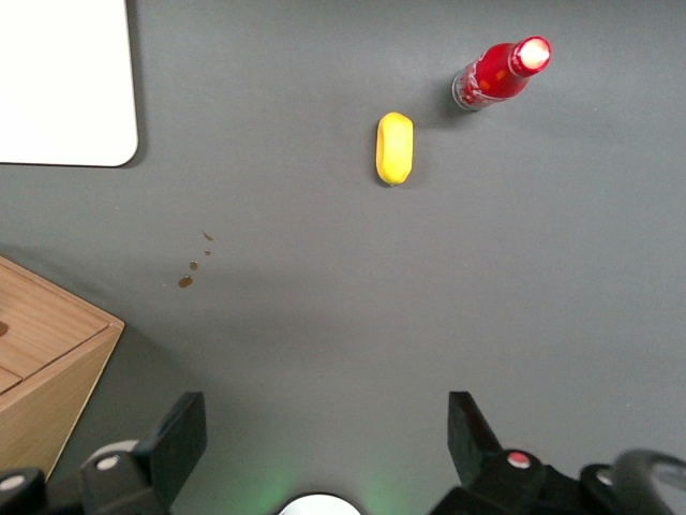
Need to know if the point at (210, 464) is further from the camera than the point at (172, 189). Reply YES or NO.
YES
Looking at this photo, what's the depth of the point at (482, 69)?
15.5 inches
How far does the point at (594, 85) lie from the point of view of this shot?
19.5 inches
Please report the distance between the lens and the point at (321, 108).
19.8 inches
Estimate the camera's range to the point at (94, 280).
22.0 inches
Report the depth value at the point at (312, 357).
23.0 inches
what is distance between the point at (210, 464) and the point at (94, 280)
12.7 inches
